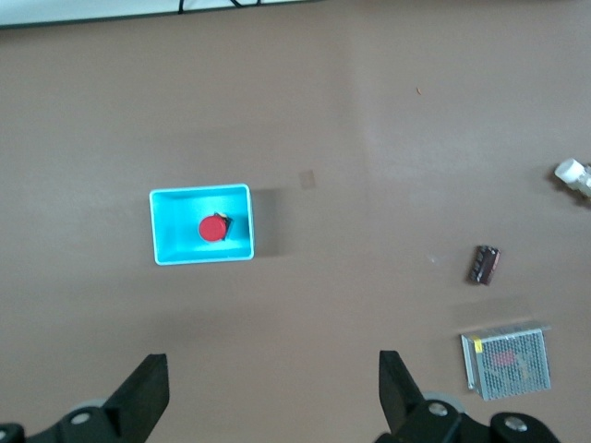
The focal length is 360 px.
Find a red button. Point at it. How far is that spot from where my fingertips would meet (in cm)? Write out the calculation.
Where the fingertips would meet: pixel (275, 360), depth ≈ 16.4 cm
Red button: pixel (212, 226), depth ≈ 50.5 cm
Ahead = object depth − fingertip depth = 50.5 − 16.4 = 34.1 cm
Right of the fingertips ≈ -11.0 cm
Down from the fingertips ≈ -6.1 cm
Distance = √(ahead² + right² + down²) = √(34.1² + (-11.0)² + (-6.1)²) = 36.3 cm
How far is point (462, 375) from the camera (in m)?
0.598
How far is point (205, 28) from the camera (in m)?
0.570
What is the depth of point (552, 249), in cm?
58.9
